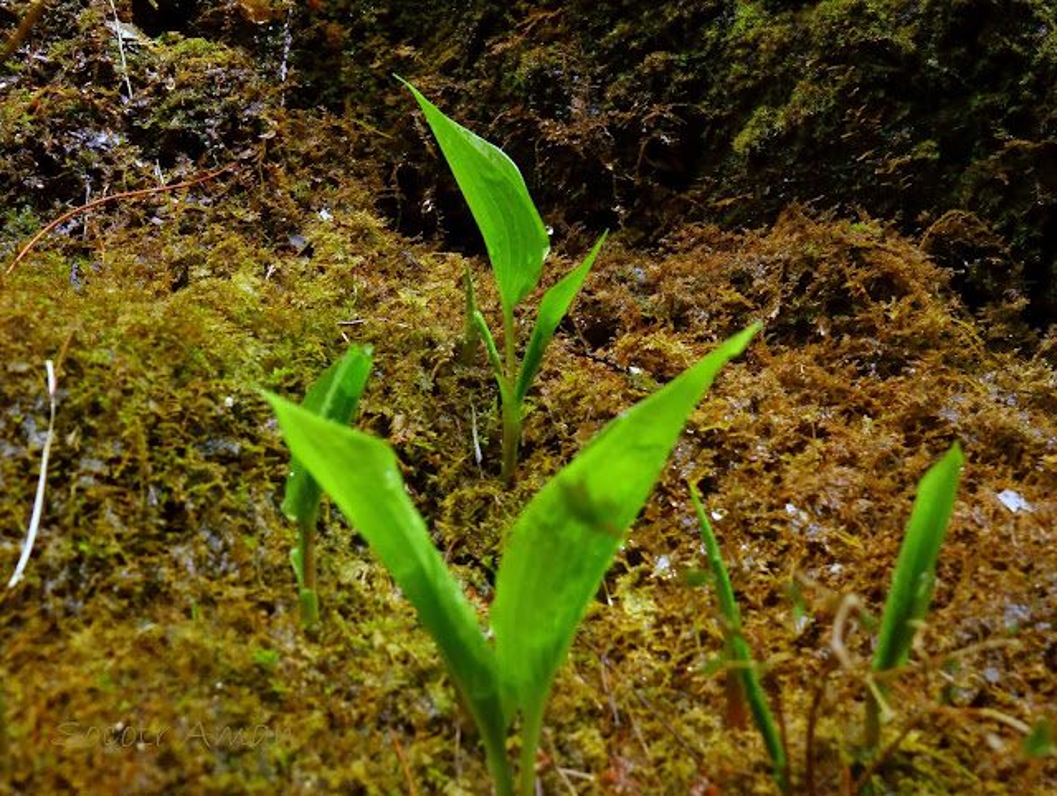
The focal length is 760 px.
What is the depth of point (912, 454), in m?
0.17
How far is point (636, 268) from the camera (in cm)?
23.2
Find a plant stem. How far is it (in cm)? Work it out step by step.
Location: (509, 403)
Endpoints: (506, 307), (511, 484)
Apparent size = sqrt((511 - 506)^2 + (484 - 307)^2) = 177 px
Actual size ≈ 3.9 cm
Depth = focal length * actual size / apparent size = 760 * 3.9 / 177 = 16.7 cm
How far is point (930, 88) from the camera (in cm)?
21.7
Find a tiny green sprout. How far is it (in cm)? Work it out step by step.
Location: (506, 260)
Endpoints: (407, 81), (512, 478)
Apparent size = sqrt((512 - 407)^2 + (478 - 81)^2) = 411 px
Actual size ≈ 8.4 cm
Depth = focal length * actual size / apparent size = 760 * 8.4 / 411 = 15.5 cm
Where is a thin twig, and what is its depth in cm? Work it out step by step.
Location: (43, 464)
Endpoints: (14, 587), (70, 332)
Apparent size = sqrt((70 - 14)^2 + (587 - 332)^2) = 261 px
Actual size ≈ 4.7 cm
Depth = focal length * actual size / apparent size = 760 * 4.7 / 261 = 13.7 cm
